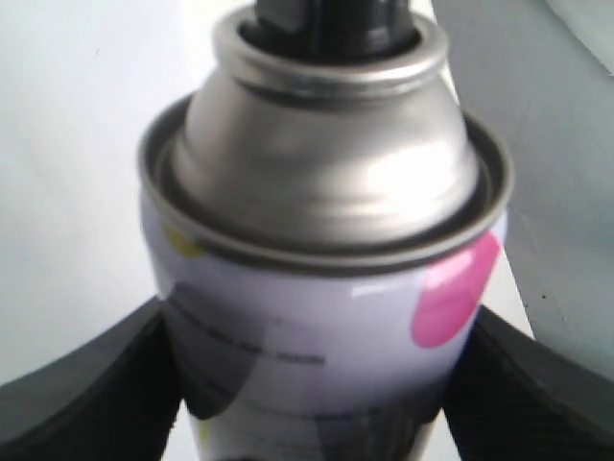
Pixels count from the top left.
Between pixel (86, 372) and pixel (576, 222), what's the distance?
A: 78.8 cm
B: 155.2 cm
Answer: A: 78.8 cm
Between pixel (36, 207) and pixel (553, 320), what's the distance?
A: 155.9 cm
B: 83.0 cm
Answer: B: 83.0 cm
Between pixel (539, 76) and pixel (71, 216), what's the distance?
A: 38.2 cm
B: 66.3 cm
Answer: B: 66.3 cm
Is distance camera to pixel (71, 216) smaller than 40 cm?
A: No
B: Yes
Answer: B: Yes
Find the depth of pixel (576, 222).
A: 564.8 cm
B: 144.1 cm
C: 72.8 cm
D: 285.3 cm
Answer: C: 72.8 cm
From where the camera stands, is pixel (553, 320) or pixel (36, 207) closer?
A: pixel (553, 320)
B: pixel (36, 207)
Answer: B: pixel (36, 207)
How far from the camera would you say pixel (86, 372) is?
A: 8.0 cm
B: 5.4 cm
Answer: A: 8.0 cm
